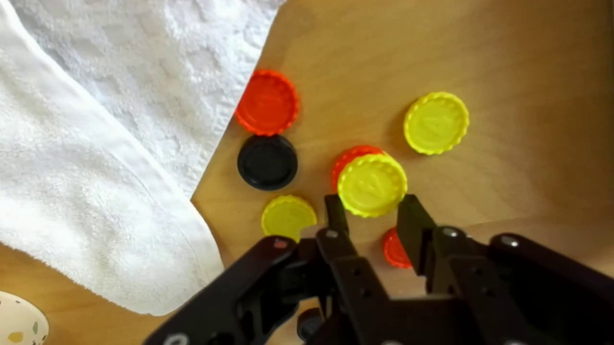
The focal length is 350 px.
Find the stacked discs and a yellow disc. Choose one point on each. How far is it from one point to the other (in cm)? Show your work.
Stacked discs: at (347, 160), depth: about 17.4 cm
Yellow disc: at (371, 180), depth: about 16.3 cm
Gap in the image plane: about 1.4 cm
Depth gap = 17.4 - 16.3 = 1.1 cm
Straight-line distance = sqrt(gap in the image plane^2 + depth gap^2) = sqrt(1.4^2 + 1.1^2) = 1.8 cm
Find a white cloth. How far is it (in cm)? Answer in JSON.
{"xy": [120, 144], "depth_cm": 16.8}
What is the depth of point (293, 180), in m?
0.195
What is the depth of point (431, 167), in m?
0.193
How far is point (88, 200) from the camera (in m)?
0.184
